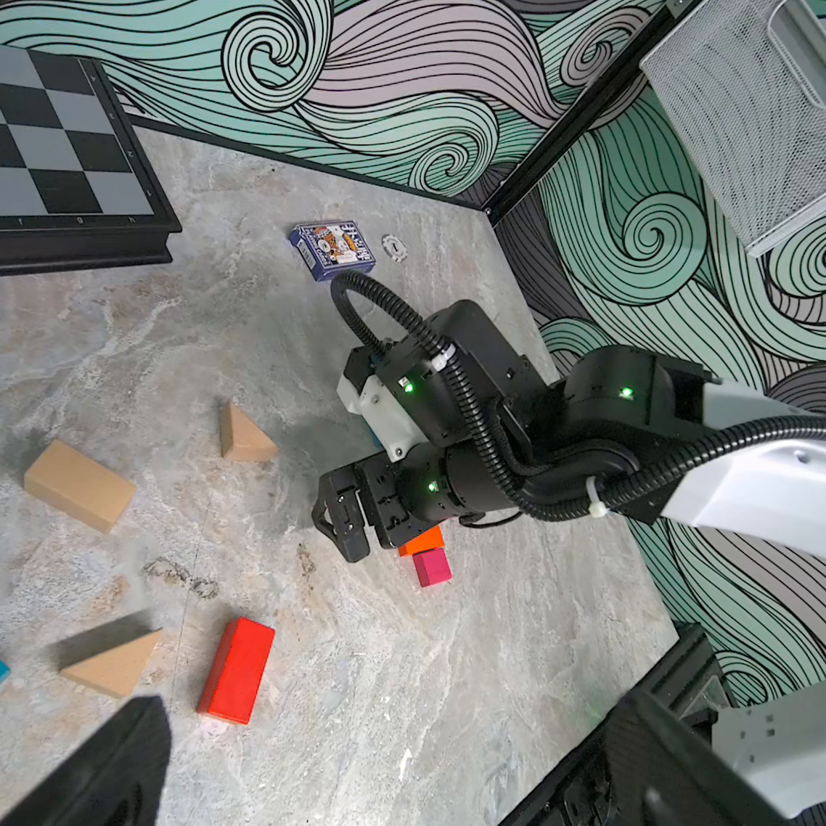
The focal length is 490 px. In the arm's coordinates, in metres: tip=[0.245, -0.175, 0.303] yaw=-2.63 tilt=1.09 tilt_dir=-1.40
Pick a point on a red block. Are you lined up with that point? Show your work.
Red block: at (242, 654)
Spot straight below the gripper: (138, 731)
Offset right in the picture ≈ 0.052 m
Offset up in the picture ≈ 0.044 m
Picture right, in the arm's axes = (cos(yaw), sin(yaw)) = (cos(-2.63), sin(-2.63)) = (-0.872, -0.490)
Picture up, in the arm's axes = (-sin(yaw), cos(yaw)) = (0.490, -0.872)
Move = offset right × picture right + offset up × picture up = 0.052 × (-0.872, -0.490) + 0.044 × (0.490, -0.872) = (-0.024, -0.064) m
Goal = tip + move = (0.245, -0.175) + (-0.024, -0.064) = (0.221, -0.239) m
Length of the move = √((-0.024)² + (-0.064)²) = 0.068 m
Lined up (within 0.02 m)? 0.068 ≥ 0.02, so no
